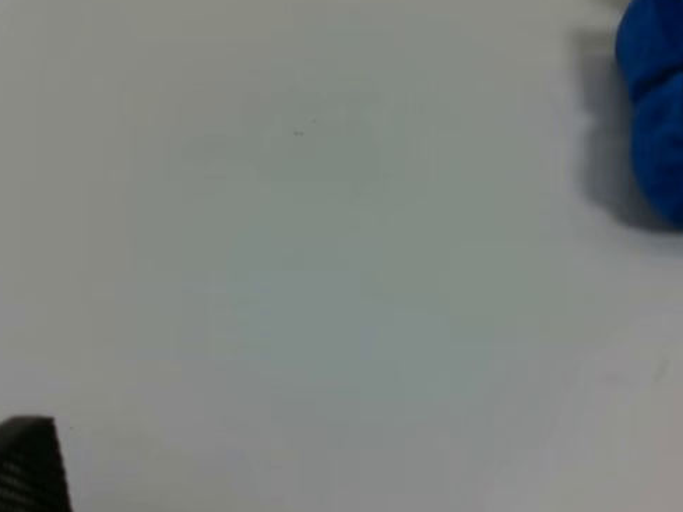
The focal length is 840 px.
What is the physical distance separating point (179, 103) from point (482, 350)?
9.56 inches

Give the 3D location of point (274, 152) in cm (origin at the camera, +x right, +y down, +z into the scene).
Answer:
(-3.8, -5.9, 48.8)

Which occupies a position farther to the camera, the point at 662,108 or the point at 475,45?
the point at 475,45

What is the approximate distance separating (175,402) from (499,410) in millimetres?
147

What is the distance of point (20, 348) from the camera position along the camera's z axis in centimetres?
41.1

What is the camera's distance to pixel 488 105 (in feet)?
1.665

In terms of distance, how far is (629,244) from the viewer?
440 mm

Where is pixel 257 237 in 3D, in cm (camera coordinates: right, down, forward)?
(-4.4, -1.0, 44.9)

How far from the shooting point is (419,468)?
36.7 centimetres

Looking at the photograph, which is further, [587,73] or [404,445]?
[587,73]

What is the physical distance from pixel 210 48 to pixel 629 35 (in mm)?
256

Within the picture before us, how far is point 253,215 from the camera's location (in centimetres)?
45.9

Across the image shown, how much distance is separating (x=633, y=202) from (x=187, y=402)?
0.257 m

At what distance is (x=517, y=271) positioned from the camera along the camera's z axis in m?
0.431

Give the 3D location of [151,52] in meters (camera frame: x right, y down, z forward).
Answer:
(-0.121, -0.130, 0.546)

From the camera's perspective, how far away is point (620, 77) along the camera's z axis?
51.8 centimetres

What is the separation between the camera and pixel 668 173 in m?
0.412

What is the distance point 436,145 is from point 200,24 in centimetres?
18.8

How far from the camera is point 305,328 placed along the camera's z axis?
0.413 m

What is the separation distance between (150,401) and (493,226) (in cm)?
19.6

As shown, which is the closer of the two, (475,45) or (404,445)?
(404,445)
